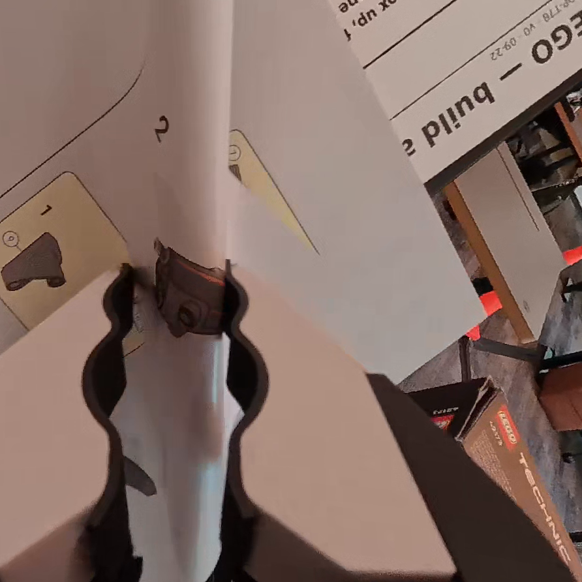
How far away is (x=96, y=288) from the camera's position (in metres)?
0.111

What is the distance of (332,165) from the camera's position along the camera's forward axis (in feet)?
0.546

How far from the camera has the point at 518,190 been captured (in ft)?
6.142

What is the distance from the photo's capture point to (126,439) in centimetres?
15.9

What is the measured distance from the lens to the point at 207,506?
6.37 inches

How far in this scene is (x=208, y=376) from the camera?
5.38 inches

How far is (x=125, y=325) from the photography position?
0.121m

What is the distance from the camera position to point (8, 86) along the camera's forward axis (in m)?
0.125
